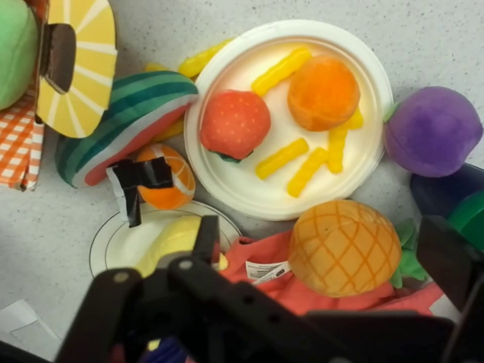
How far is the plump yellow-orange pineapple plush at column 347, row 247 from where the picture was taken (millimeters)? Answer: Roughly 297 mm.
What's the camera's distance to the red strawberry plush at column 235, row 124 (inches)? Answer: Roughly 10.7 in.
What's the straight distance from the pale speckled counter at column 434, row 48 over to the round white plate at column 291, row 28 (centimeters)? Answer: Roughly 12.9 cm.
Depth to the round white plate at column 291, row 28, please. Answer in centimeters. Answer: Roughly 27.1 cm.
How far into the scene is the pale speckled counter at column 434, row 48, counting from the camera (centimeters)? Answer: Roughly 30.7 cm.
